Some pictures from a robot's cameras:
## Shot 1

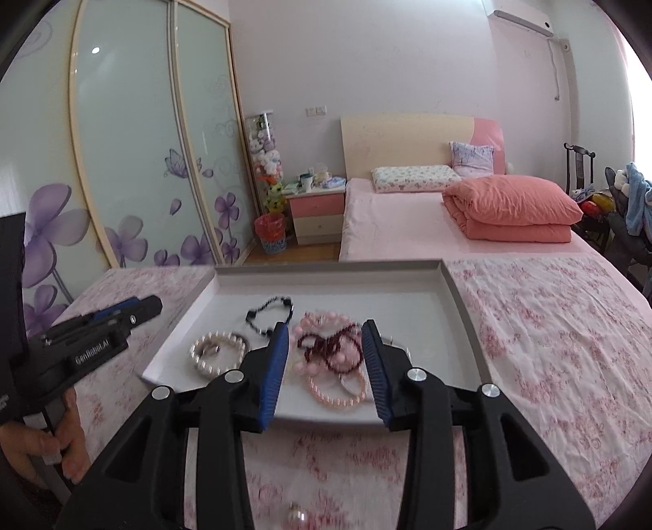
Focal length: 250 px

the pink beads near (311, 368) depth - 8.2 inches
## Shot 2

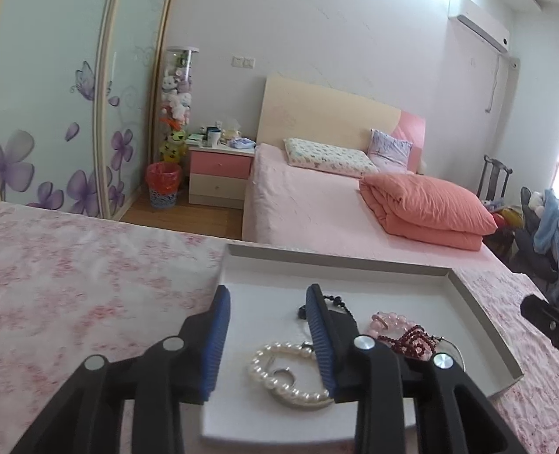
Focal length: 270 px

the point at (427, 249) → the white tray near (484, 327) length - 38.1 inches
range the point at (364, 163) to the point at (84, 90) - 70.8 inches
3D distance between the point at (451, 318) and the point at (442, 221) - 38.5 inches
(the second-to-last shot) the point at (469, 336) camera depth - 7.7 inches
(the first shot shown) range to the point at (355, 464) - 5.4 inches
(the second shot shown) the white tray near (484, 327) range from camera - 9.8 inches
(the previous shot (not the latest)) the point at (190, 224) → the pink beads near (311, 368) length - 58.4 inches
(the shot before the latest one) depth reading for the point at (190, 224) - 54.7 inches
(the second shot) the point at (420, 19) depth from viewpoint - 64.1 inches
